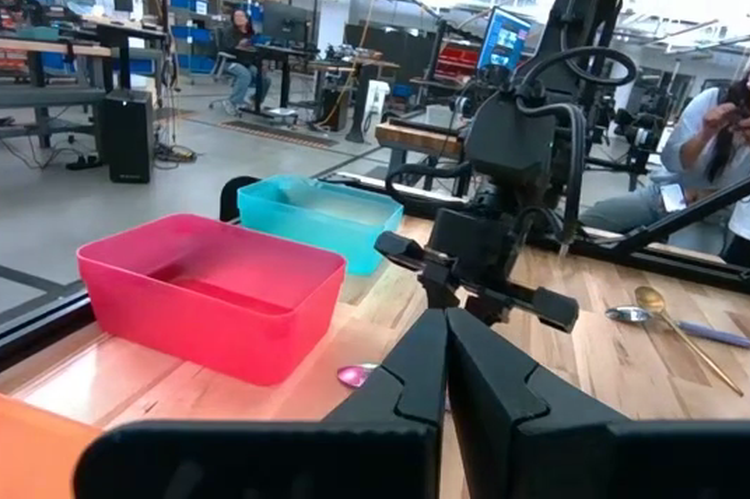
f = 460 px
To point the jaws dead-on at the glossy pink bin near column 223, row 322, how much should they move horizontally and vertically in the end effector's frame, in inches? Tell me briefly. Go 5.6 in to the left and 4.0 in down.
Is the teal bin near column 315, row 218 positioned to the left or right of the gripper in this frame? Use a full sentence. In the photo, the teal bin near column 315, row 218 is found to the left of the gripper.
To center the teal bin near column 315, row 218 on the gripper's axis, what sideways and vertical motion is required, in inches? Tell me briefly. Go 4.6 in to the left and 3.4 in down.
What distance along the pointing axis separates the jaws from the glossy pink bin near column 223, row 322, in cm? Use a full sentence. Along the tool axis, the glossy pink bin near column 223, row 322 sits beyond the tool tip by 18.7 cm.
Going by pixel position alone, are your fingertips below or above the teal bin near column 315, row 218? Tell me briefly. The fingertips appear below the teal bin near column 315, row 218 in the shot.
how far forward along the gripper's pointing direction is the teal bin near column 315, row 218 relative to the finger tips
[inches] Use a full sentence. The along-axis distance from the fingertips to the teal bin near column 315, row 218 works out to 16.1 in.
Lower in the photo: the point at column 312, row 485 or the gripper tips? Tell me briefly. The point at column 312, row 485 is lower in the photo.
